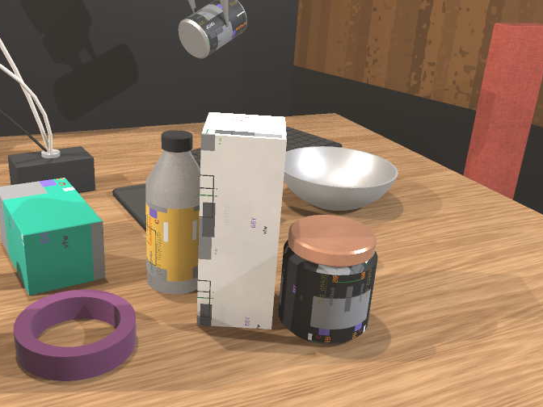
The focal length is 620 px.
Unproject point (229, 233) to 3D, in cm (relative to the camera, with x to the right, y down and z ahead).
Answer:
(-3.7, 2.7, 54.2)

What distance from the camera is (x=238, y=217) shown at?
21.09 inches

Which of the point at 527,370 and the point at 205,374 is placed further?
the point at 527,370

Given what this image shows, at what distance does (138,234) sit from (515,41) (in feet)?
5.675

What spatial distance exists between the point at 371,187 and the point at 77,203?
0.366 m

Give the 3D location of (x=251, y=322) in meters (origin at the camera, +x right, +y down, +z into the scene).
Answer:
(-0.019, 0.112, 0.578)

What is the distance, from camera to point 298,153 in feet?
3.025

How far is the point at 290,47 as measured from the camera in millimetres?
1479

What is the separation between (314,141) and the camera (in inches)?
42.62

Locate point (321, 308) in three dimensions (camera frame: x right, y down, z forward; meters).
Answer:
(0.044, 0.093, 0.546)

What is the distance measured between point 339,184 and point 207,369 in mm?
465

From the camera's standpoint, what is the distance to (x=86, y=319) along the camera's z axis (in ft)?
1.892

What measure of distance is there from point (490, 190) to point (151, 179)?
23.17 inches

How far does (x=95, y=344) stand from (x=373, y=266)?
0.248 metres

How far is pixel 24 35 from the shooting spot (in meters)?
1.205

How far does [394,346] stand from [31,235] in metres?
0.358

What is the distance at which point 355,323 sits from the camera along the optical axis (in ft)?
1.839

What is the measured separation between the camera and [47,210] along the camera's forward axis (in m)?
0.633

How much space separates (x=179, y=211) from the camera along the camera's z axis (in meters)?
0.592
